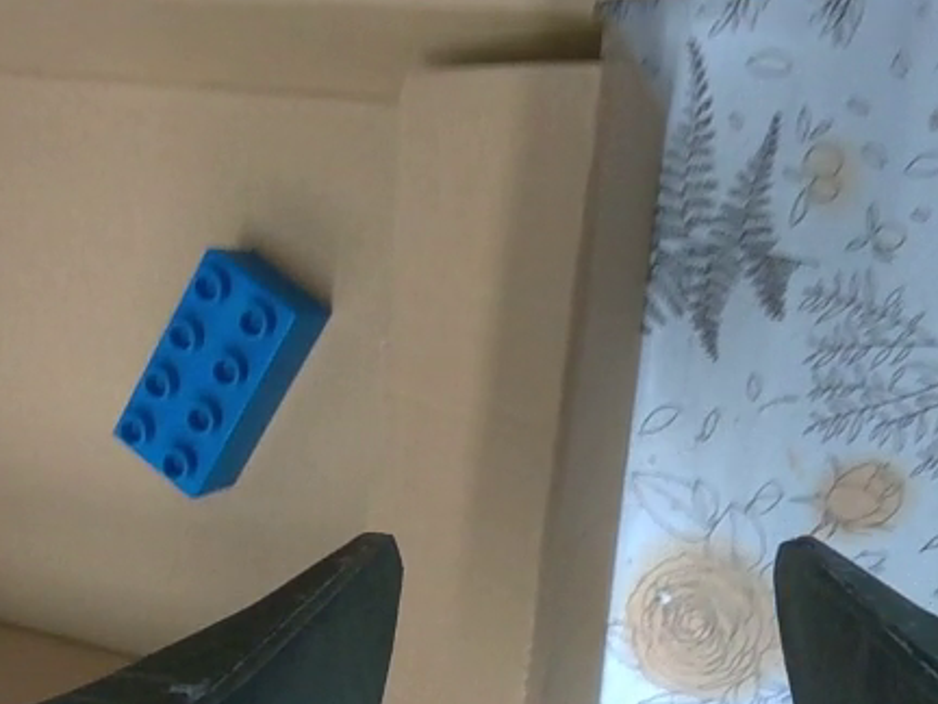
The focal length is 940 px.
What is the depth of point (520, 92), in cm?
19.2
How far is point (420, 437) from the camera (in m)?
0.208
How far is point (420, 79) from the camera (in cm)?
20.2
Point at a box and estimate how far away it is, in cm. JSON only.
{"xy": [315, 85], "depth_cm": 25.1}
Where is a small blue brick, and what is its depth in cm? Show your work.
Pixel: (246, 324)
Opposite edges: (164, 474), (274, 269)
Span in pixels = √((274 - 164)² + (474 - 269)²) = 233 px
Physical span ≈ 6.7 cm
Distance from the camera = focal length · physical span / span in pixels = 940 · 6.7 / 233 = 27.0 cm
